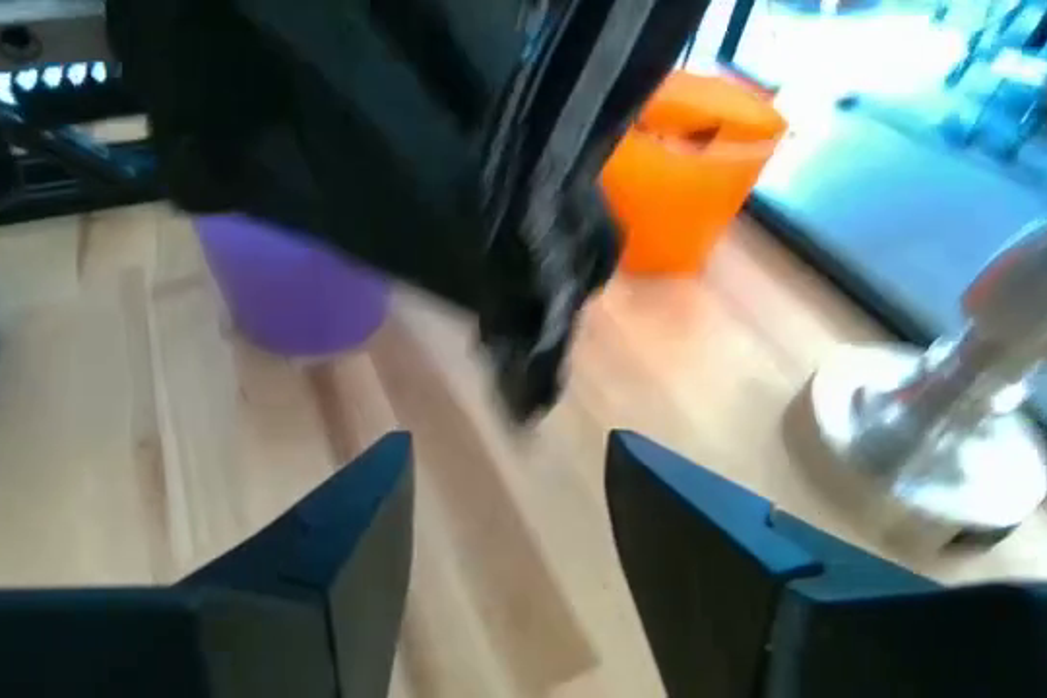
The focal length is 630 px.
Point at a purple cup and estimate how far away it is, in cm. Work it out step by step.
Position in the image: (303, 299)
Edge pixels: (203, 255), (370, 333)
Apparent size = sqrt((370 - 203)**2 + (333 - 255)**2) = 184 px
True size ~ 11.4 cm
Depth = focal length * true size / apparent size = 630 * 11.4 / 184 = 39.0 cm
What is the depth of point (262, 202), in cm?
11.7
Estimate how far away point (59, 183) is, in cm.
50.6
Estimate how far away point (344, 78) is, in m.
0.087
